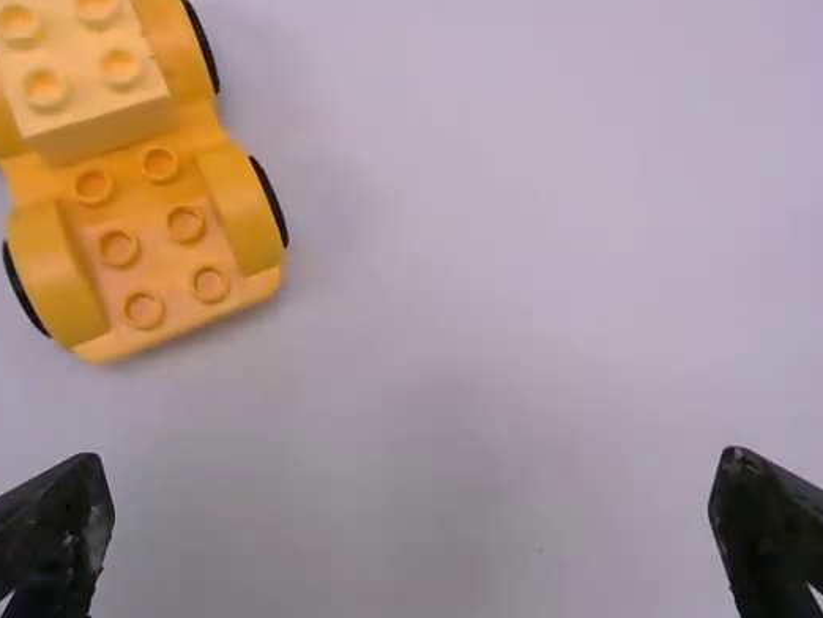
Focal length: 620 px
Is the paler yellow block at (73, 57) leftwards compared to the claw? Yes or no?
Yes.
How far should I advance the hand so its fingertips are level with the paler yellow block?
Approx. 7.0 centimeters.
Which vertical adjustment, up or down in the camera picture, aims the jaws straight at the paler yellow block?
Up.
